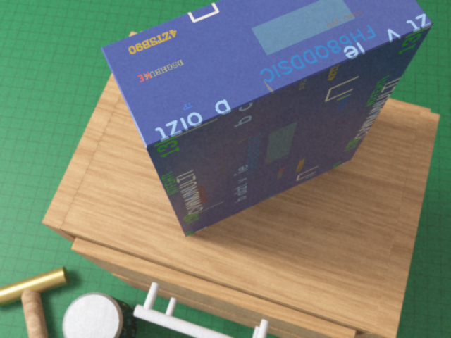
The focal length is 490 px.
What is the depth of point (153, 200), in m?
0.427
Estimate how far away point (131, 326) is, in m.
0.651
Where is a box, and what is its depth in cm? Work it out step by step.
Pixel: (260, 94)
Edge pixels: (143, 142), (426, 15)
Span in pixels = sqrt((426 - 143)**2 + (142 - 15)**2) = 310 px
Physical span ~ 16.0 cm
Depth = focal length * physical span / span in pixels = 490 * 16.0 / 310 = 25.3 cm
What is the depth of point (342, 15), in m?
0.255
